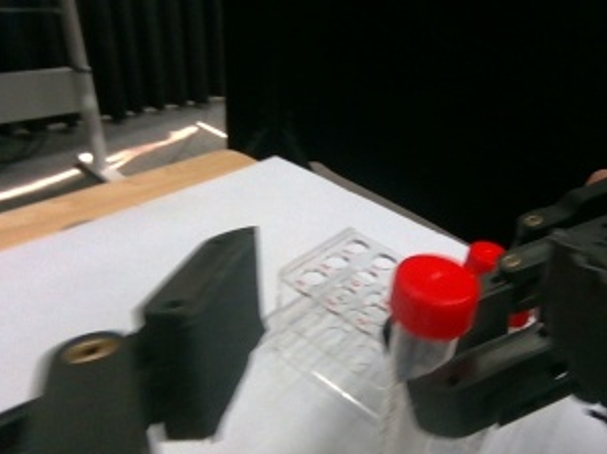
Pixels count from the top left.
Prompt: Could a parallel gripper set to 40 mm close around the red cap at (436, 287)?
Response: Yes

